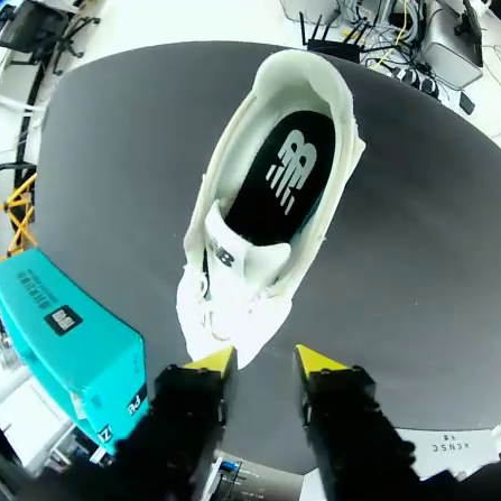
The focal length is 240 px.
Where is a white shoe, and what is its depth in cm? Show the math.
Position in the image: (290, 146)
Edge pixels: (202, 183), (324, 237)
Apparent span = sqrt((324 - 202)^2 + (237 - 183)^2) = 133 px
Physical span: about 7.8 cm
Depth = focal length * physical span / apparent span = 240 * 7.8 / 133 = 14.1 cm
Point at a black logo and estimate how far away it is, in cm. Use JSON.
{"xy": [63, 319], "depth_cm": 26.8}
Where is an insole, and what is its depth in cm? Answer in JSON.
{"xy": [283, 187], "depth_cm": 16.2}
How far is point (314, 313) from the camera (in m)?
0.24
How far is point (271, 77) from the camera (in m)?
0.09
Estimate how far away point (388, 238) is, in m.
0.20
